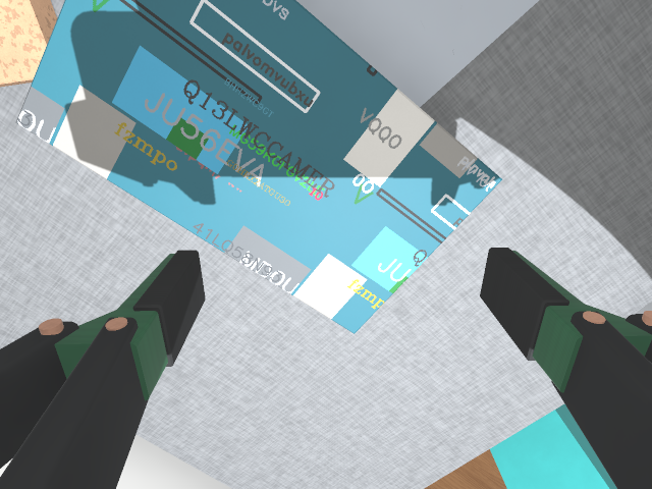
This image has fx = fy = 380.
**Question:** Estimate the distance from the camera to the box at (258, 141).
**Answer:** 0.178 meters

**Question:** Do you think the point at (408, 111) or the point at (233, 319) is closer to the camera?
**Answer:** the point at (408, 111)

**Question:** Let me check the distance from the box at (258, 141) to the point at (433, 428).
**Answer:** 0.324 meters

